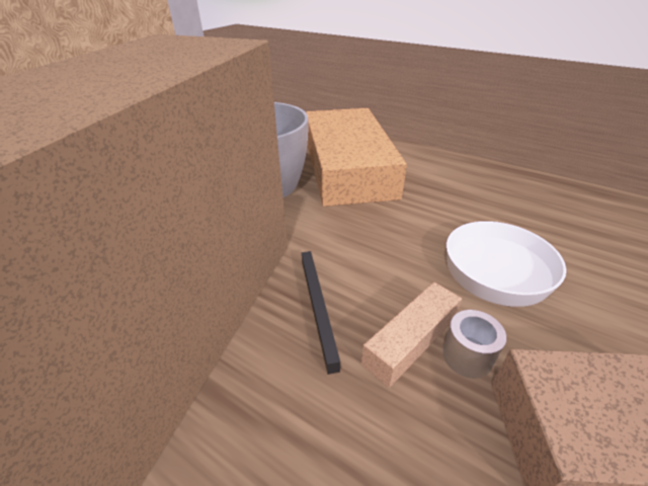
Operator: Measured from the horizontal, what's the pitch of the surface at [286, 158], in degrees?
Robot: 83
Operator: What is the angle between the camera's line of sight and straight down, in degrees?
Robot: 51
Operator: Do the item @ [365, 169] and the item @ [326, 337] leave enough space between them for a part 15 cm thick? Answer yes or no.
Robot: no
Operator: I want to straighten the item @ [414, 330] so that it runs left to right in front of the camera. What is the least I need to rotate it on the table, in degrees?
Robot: 44
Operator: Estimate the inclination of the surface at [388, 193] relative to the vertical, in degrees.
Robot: 0
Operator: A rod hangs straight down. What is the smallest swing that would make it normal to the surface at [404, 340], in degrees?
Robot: 0
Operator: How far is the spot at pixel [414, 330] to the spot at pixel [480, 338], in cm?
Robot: 5
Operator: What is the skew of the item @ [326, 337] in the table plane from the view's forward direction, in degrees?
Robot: 11
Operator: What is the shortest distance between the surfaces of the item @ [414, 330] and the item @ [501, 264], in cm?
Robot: 3
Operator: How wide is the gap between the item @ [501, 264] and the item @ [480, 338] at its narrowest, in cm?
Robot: 4
